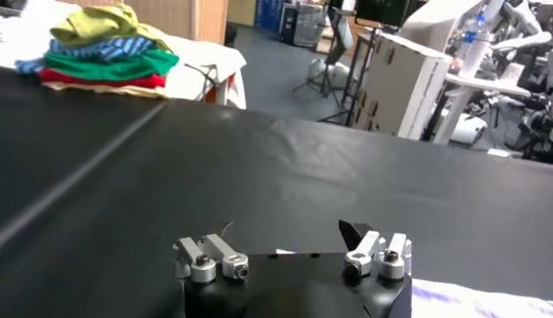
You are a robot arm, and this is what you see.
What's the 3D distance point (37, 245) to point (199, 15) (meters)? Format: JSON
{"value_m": 1.96}
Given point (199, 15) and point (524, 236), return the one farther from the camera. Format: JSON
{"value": "point (199, 15)"}
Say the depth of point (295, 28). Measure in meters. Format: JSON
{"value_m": 5.90}
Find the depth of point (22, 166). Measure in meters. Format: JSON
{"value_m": 0.34}
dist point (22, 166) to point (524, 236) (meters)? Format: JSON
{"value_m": 0.64}
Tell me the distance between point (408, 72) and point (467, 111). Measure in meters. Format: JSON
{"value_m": 1.10}
